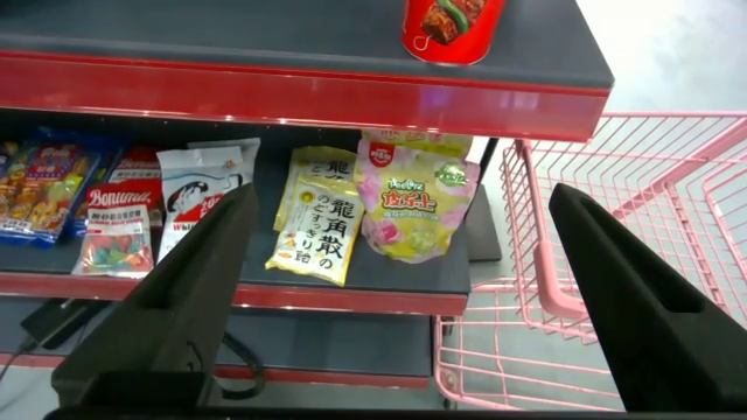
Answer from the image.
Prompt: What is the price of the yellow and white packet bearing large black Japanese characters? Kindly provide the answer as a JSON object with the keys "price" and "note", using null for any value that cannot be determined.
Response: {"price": null, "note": "The price cannot be determined from the photo."}

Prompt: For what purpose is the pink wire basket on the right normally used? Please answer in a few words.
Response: Holding or carrying items

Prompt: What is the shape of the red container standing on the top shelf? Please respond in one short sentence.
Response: The red container is cylindrical.

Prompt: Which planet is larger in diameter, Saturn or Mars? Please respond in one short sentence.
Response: Saturn is larger in diameter than Mars.

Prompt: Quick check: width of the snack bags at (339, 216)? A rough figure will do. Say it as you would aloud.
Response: One hundred fifteen millimetres.

